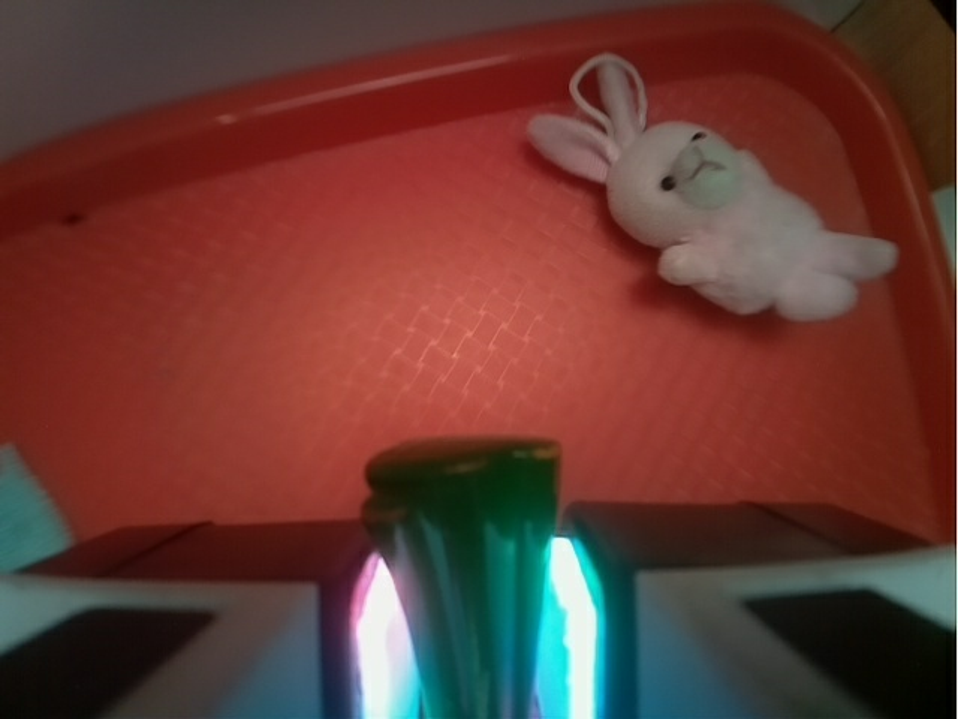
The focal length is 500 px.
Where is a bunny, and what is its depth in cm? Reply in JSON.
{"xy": [734, 225], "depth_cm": 14.3}
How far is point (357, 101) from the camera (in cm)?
16.3
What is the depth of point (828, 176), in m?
0.177
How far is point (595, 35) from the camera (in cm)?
16.5
